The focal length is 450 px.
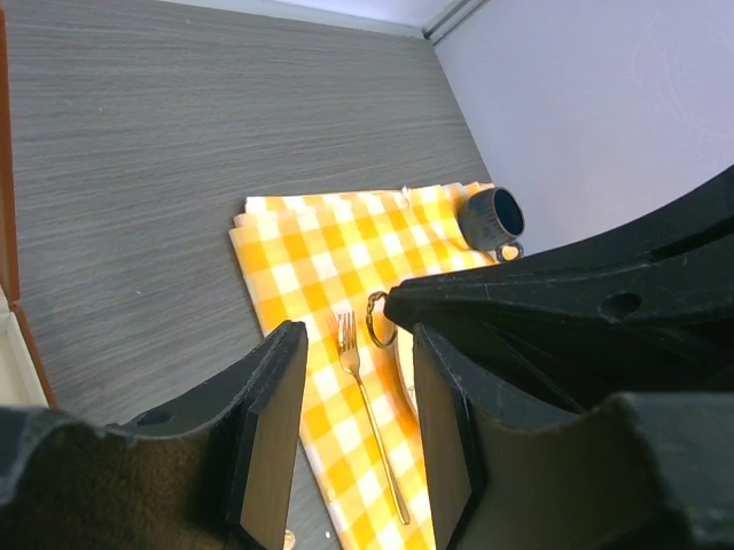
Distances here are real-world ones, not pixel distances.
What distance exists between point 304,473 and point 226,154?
29.8cm

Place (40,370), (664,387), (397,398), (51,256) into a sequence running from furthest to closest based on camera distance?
(397,398), (51,256), (40,370), (664,387)

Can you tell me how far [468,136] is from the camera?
731 mm

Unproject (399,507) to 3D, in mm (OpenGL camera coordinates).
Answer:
(30, -220, -429)

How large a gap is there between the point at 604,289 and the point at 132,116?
0.392 meters

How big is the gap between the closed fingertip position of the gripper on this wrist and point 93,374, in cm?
24.5

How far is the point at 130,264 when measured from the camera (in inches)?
13.39

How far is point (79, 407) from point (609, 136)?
2.322 ft

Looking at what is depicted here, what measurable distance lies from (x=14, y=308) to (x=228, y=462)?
0.798ft

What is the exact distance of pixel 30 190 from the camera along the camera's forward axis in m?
0.311

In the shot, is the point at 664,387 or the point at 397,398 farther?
the point at 397,398

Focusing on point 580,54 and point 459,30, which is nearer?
point 580,54

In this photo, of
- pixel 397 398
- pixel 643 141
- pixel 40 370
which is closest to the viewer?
pixel 40 370

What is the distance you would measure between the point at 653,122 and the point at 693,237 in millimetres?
622

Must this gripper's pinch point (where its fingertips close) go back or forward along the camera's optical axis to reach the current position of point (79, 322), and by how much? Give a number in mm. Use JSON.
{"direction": "forward", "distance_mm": 158}

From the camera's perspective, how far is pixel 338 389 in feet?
1.389

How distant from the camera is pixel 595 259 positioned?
0.125 meters

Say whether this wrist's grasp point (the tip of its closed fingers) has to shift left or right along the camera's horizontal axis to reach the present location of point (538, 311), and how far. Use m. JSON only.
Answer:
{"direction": "right", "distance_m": 0.050}

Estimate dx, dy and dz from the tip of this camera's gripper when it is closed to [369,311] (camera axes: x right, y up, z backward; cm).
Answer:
(0.5, -1.7, -32.4)

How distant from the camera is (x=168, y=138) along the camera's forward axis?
390 mm

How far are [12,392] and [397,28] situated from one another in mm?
682

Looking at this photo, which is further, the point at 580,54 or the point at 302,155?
the point at 580,54

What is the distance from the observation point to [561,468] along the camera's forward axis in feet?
0.151

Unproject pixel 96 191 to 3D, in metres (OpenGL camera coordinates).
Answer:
(-0.206, 0.065, -0.340)

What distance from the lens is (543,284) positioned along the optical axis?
0.423ft

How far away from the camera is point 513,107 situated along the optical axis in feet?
2.378

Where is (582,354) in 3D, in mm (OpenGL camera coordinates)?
(62, -23, -131)
